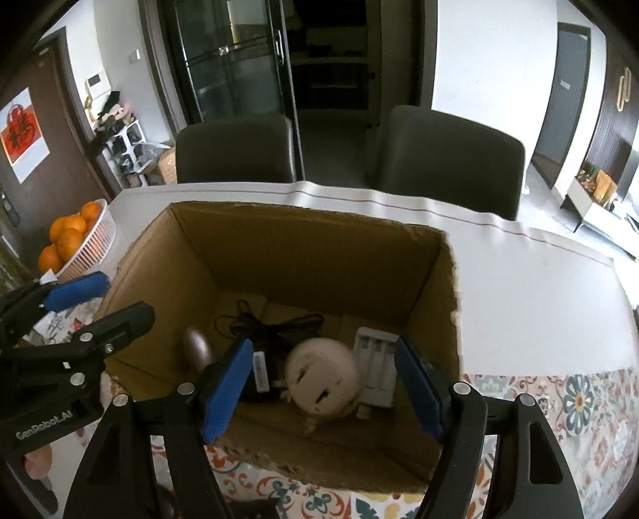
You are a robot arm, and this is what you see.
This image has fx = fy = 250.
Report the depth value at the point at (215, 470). The image puts the point at (215, 470) at a depth of 17.9cm.
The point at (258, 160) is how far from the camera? In this image, the depth of the point at (258, 160) is roughly 47.7cm.
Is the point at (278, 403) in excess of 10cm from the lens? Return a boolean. true
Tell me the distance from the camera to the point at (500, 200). Measured from the camera, the point at (500, 200) is 46.4cm away.
